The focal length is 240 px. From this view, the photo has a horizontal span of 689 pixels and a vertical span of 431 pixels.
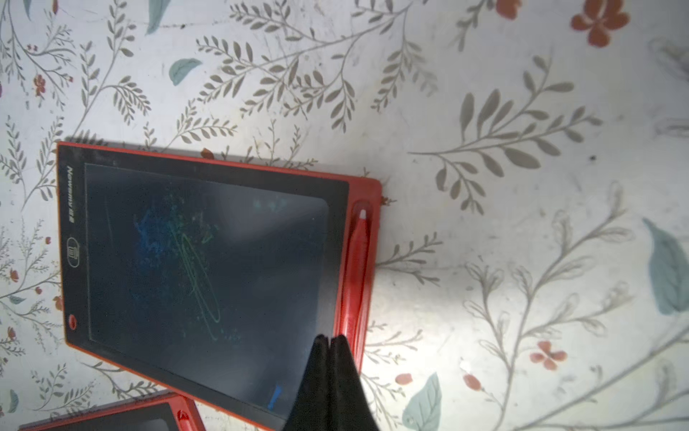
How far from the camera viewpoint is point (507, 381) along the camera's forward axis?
0.354 ft

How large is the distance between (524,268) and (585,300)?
0.96 inches

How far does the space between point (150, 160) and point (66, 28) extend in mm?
107

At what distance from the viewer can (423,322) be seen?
11.5cm

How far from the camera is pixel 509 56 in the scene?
9.6cm

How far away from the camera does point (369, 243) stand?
0.113m

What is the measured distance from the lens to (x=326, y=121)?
0.118 m

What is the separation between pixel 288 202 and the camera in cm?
12.2

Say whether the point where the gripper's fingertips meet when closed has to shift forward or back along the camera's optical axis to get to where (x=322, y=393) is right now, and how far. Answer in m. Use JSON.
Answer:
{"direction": "back", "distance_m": 0.029}

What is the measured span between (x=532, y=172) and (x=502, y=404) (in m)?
0.097

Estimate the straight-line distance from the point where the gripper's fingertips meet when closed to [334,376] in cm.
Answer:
2.3

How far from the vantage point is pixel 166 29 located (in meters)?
0.137

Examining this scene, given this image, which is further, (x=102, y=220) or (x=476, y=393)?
(x=102, y=220)

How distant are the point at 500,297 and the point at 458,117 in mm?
75

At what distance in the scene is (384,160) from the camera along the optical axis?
113 millimetres

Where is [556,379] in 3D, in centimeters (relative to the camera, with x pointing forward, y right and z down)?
(10.3, 9.5, 6.7)

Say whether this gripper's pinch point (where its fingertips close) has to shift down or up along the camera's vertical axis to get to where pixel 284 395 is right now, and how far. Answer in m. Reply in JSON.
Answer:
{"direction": "down", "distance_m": 0.046}

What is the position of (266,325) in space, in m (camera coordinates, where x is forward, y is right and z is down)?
(0.133, -0.037, 0.059)

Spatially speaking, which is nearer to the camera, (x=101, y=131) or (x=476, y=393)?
(x=476, y=393)

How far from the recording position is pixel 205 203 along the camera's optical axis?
0.444 feet

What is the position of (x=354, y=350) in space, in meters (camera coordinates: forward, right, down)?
(0.120, 0.010, 0.065)

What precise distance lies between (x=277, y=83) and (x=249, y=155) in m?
0.037

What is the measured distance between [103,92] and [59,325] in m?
0.174

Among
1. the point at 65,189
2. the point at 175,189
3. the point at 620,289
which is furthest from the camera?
the point at 65,189

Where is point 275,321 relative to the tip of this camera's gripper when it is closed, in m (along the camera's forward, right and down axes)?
(0.036, -0.032, 0.005)

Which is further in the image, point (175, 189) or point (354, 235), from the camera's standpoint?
point (175, 189)

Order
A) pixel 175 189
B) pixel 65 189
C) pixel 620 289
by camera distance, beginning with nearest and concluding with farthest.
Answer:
1. pixel 620 289
2. pixel 175 189
3. pixel 65 189
